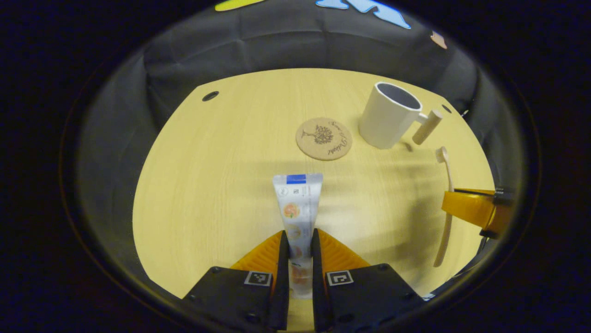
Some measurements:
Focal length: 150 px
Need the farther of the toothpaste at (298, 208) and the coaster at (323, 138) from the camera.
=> The coaster
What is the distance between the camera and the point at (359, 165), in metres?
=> 0.214 m
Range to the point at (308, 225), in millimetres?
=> 106 mm
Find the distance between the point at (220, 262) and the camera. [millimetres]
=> 145 mm
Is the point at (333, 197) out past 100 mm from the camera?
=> Yes
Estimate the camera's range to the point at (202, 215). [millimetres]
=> 182 mm
